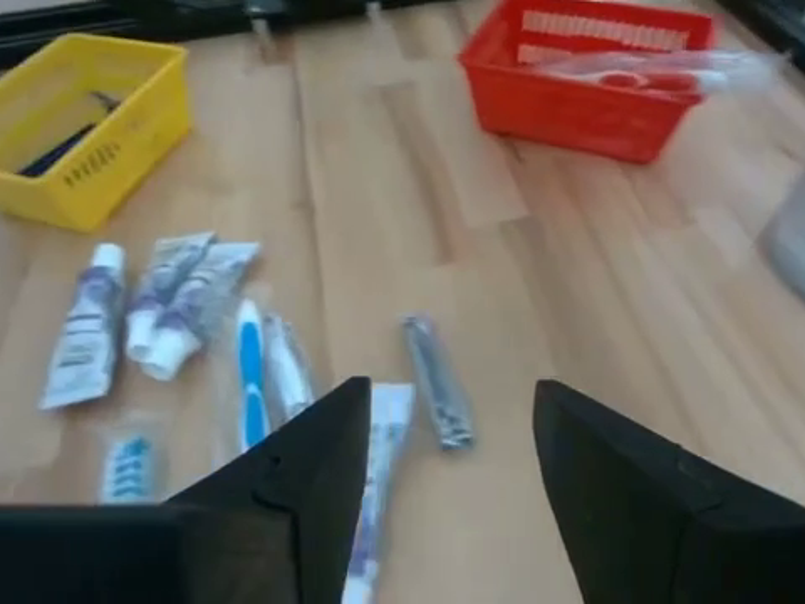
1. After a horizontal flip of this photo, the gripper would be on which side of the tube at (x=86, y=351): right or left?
Left
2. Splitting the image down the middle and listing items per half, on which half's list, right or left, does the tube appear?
Left
